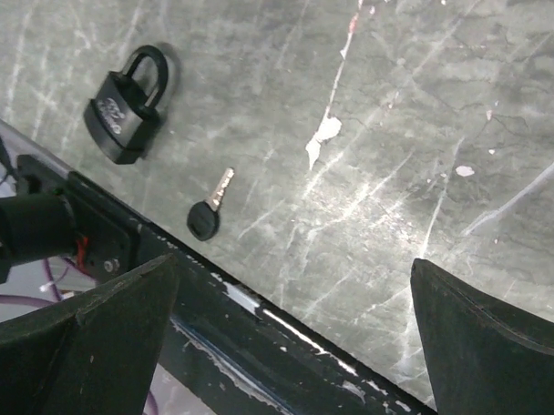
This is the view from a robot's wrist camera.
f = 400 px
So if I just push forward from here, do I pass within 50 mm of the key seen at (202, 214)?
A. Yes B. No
B.
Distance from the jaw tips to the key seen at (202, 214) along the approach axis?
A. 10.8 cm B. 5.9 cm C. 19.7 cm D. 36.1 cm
A.
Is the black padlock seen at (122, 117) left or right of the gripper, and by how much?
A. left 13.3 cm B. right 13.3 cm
A.
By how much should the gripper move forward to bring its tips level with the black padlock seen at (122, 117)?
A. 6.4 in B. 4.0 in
A.
